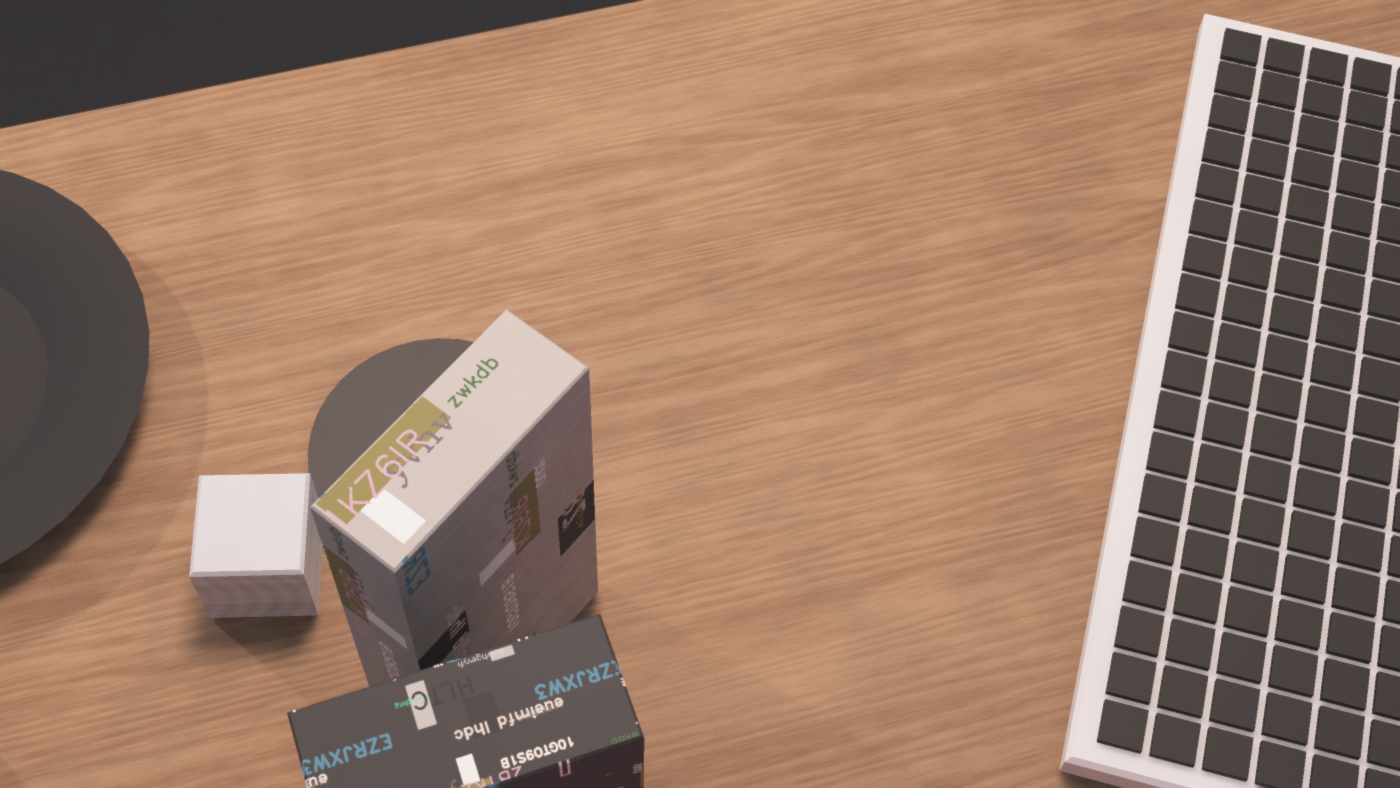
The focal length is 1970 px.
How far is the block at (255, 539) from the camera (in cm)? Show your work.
Actual size ≈ 5.3 cm
Opposite edges: (254, 474), (257, 616)
Size in the image = √((257 − 254)² + (616 − 474)²) = 142 px
Distance = focal length × actual size ÷ size in the image = 1970 × 5.3 ÷ 142 = 73.5 cm
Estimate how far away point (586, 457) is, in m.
0.642
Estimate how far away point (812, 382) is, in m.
0.791
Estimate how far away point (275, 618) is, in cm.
73.5
